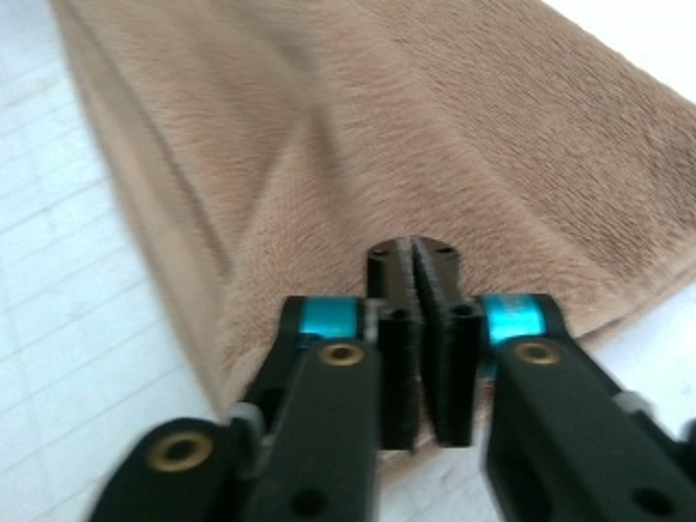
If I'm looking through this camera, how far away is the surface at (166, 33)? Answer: ~22.1 centimetres
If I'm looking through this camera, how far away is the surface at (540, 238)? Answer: ~13.3 centimetres
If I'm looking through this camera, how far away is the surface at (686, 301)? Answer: ~14.7 centimetres
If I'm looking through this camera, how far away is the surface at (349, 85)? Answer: ~17.6 centimetres
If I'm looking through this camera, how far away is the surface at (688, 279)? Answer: ~14.6 centimetres
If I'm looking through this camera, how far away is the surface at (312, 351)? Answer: ~7.1 centimetres
